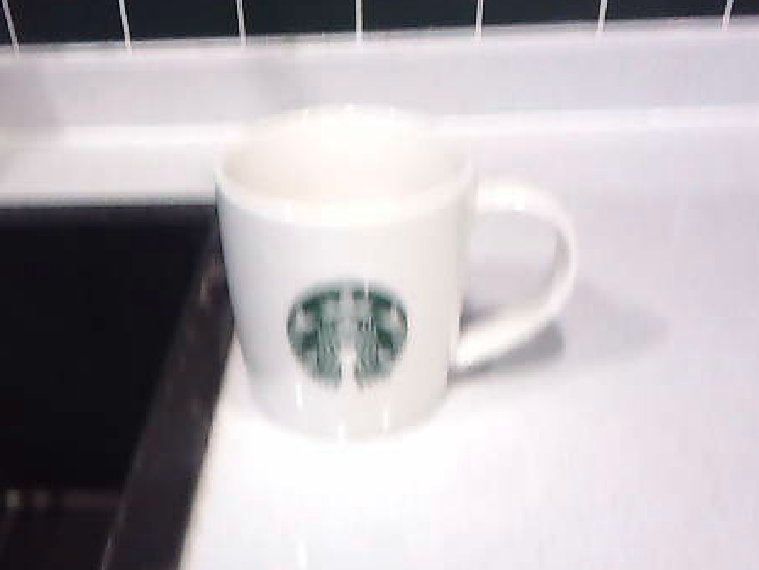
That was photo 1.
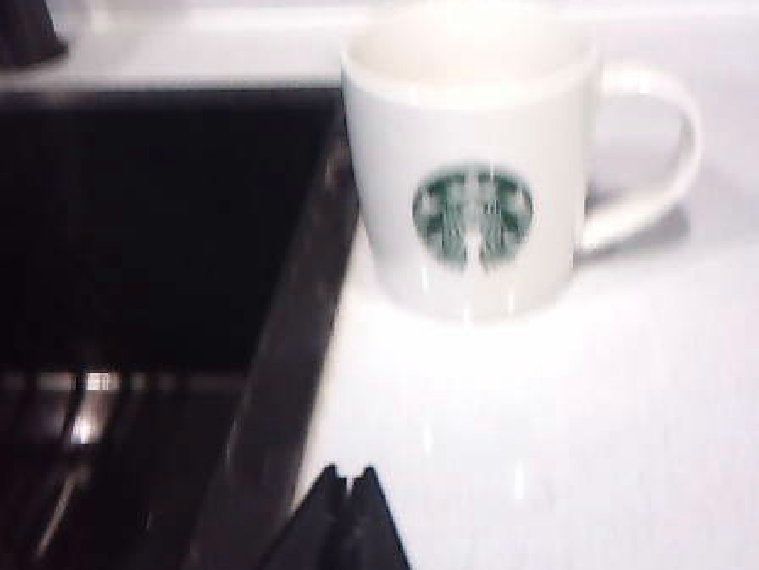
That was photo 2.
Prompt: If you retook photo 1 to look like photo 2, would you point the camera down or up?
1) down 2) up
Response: 1) down

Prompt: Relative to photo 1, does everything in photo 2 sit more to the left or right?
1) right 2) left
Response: 1) right

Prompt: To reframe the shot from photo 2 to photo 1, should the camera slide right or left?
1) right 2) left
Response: 1) right

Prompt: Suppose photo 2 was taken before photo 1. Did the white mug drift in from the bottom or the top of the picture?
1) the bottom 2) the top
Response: 2) the top

